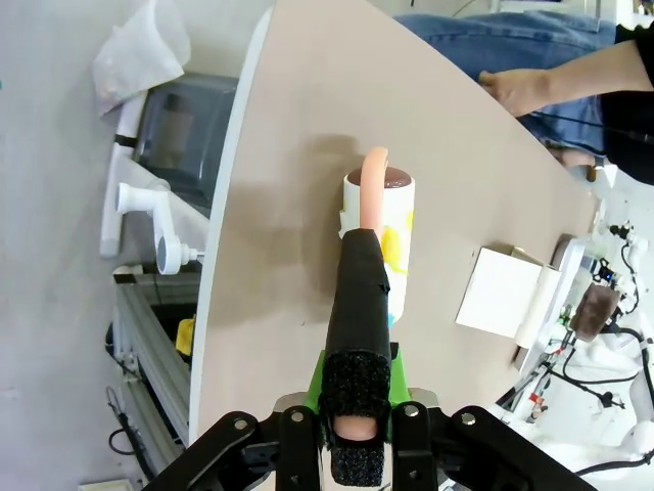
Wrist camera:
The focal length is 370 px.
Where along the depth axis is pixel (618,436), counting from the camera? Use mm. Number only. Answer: 2724
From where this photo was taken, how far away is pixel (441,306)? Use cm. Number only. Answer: 41.3
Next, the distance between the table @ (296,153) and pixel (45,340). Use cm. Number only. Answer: 105.4
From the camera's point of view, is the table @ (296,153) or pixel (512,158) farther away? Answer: pixel (512,158)
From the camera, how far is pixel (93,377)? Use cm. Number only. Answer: 95.9
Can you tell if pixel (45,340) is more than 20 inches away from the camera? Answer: Yep
